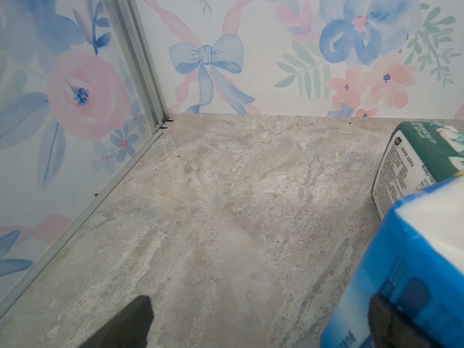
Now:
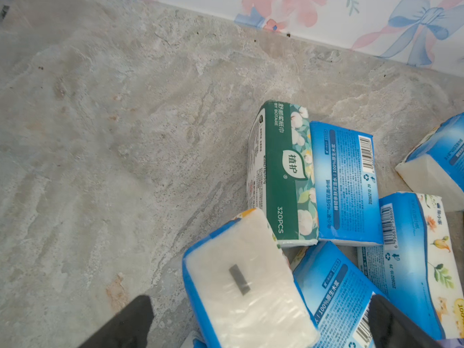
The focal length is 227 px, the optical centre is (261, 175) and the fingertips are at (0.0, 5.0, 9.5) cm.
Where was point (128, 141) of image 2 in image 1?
[242, 201]
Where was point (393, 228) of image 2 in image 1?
out of view
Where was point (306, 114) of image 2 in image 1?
[455, 130]
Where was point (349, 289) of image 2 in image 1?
out of view
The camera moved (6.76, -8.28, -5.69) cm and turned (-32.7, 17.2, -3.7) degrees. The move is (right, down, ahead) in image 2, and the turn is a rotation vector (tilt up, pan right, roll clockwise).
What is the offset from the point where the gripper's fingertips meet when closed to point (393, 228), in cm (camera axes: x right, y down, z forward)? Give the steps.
In image 1: out of view, so can't triangulate
Estimated depth ≈ 24.5 cm
Right of the camera ≈ 14.3 cm
Down from the camera ≈ 5.4 cm
Offset = (right, down, depth) - fingertips = (14.3, 5.4, 24.5) - (0.0, 5.0, 9.5) = (14.3, 0.4, 15.0) cm
Between the fingers? no
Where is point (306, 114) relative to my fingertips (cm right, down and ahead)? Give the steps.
In image 1: (455, 130)
Lens distortion: small
With the camera's turn undone = (455, 130) rotated by (32.7, -17.2, 3.7) degrees = (400, 1)
Parallax in y = 1 - 114 = -113 px
Pixels from centre = 1 - 175 = -174 px
Depth = (focal length × move down - pixels from centre × move ahead) / parallax = (227 × (-8.28) - (-174) × (-5.69)) / (-113) = (-1879.56 - 990.06) / (-113) = -2869.62 / (-113) = 25.4 cm
Right of the camera ≈ 5.0 cm
Down from the camera ≈ -6.3 cm
Offset = (right, down, depth) - fingertips = (5.0, -6.3, 25.4) - (0.0, 5.0, 9.5) = (5.0, -11.3, 15.9) cm
Between the fingers? no
